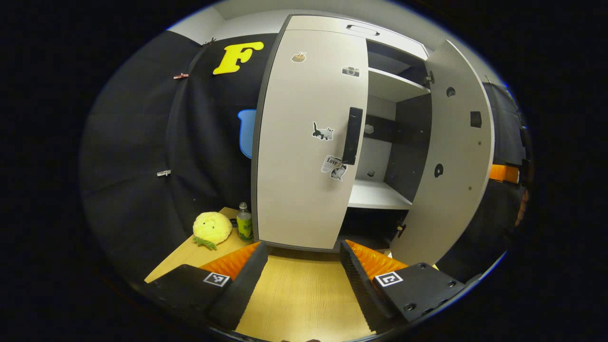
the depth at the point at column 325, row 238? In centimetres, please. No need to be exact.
45
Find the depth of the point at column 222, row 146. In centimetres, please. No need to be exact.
76
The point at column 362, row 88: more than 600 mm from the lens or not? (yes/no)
no
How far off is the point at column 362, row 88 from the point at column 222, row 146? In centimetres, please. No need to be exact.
76
